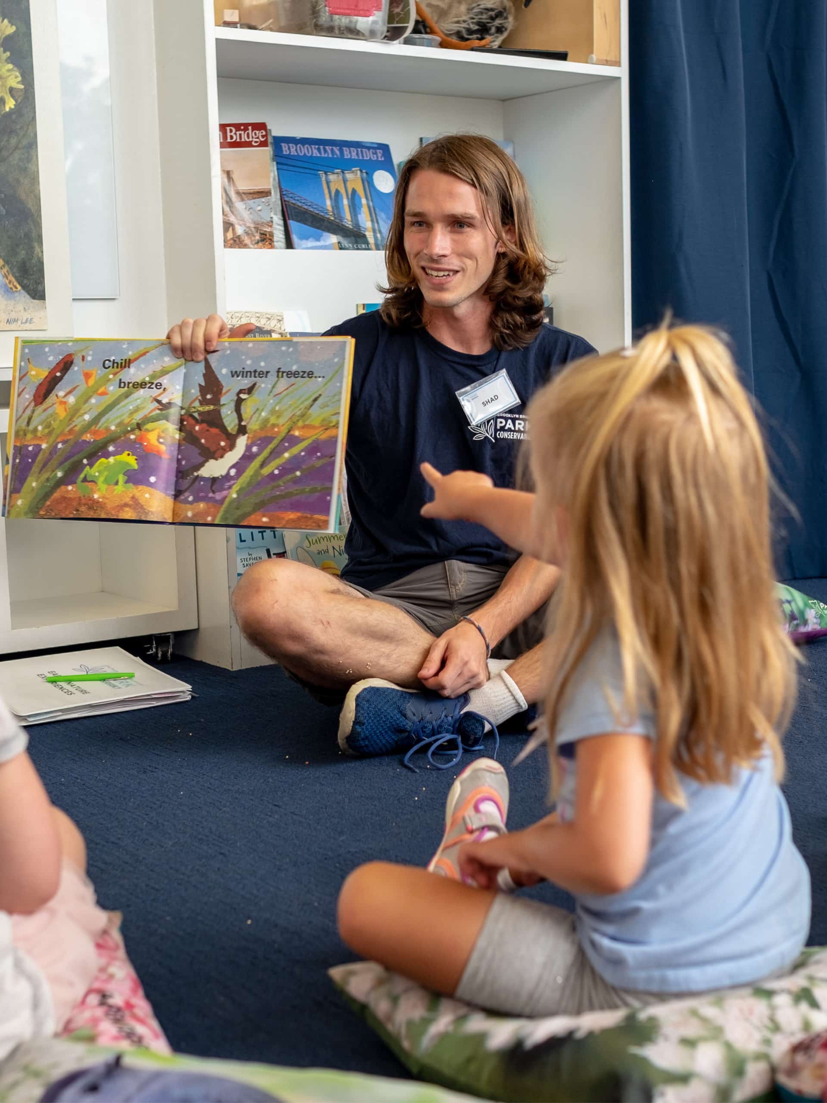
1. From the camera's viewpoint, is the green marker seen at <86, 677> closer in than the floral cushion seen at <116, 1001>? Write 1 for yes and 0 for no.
0
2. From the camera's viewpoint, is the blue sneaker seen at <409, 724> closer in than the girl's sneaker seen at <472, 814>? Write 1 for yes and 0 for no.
0
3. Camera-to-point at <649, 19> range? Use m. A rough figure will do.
Roughly 3.1 m
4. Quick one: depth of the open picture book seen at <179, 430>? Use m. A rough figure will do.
Roughly 2.5 m
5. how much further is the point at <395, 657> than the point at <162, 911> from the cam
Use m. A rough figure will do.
Roughly 0.5 m
